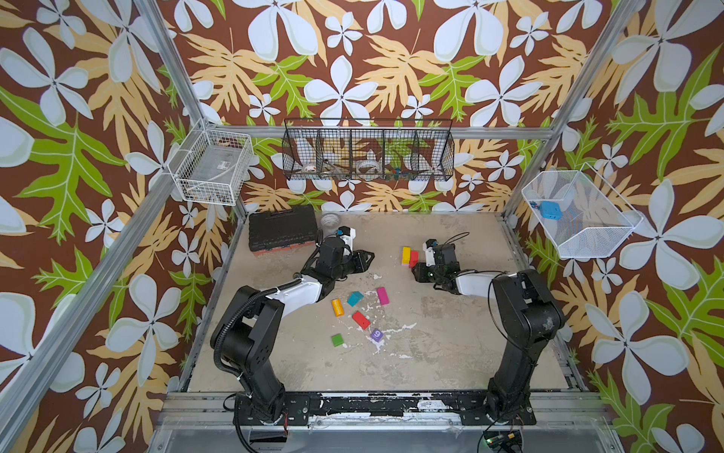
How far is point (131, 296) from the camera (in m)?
0.649
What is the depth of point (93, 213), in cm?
55.7
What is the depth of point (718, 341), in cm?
50.8
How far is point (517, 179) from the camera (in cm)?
113.2
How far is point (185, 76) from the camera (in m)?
0.821
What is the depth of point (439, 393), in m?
0.787
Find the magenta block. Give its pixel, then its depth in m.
(384, 300), 0.963 m
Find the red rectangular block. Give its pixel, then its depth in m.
(357, 316), 0.931 m
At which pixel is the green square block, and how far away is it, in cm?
(337, 339), 88.5 cm
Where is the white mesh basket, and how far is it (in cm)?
(595, 221), 78.8 cm
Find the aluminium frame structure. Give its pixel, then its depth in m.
(582, 420), 0.741 m
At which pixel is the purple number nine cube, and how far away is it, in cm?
(377, 335), 87.6 cm
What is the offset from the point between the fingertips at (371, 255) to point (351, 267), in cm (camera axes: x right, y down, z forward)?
-6.1, 3.1, -10.0
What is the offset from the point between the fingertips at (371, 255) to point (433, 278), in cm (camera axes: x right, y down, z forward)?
19.9, 7.4, -2.1
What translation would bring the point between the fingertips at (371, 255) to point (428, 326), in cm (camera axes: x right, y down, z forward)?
18.9, 23.5, -0.2
